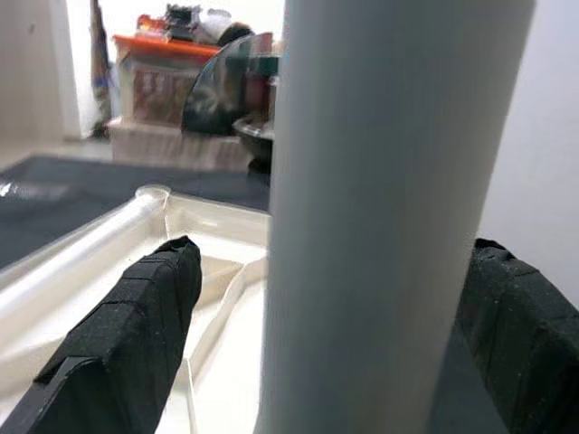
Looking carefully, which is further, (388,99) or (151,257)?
(151,257)

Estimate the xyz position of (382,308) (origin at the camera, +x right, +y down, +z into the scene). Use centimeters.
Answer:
(1.7, 1.8, 7.0)

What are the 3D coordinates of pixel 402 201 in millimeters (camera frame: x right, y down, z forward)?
(19, -2, 63)

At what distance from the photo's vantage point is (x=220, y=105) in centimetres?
114.2

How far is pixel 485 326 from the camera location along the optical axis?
3.25 inches

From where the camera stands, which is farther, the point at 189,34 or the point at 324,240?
the point at 189,34

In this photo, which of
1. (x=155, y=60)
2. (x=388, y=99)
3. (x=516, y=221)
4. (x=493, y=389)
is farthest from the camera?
(x=155, y=60)

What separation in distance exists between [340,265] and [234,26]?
4.343 ft

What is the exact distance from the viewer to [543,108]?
1.533 feet

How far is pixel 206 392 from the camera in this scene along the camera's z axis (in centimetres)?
29.6

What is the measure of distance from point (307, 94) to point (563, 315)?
6.1cm

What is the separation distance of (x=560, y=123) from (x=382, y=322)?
0.51 meters

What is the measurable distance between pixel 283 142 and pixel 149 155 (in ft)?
3.85

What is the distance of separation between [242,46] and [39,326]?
1.01m

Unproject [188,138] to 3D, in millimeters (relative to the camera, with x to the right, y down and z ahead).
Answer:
(-319, -239, 1140)

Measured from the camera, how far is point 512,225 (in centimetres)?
50.4

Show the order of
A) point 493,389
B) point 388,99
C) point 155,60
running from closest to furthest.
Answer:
point 388,99, point 493,389, point 155,60

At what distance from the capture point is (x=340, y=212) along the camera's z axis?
66 mm

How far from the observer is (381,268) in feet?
0.22

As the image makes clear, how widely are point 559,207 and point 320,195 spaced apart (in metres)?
0.49

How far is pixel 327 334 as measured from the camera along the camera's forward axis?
2.89 inches

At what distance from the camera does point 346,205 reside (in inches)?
2.57

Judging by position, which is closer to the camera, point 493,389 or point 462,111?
point 462,111
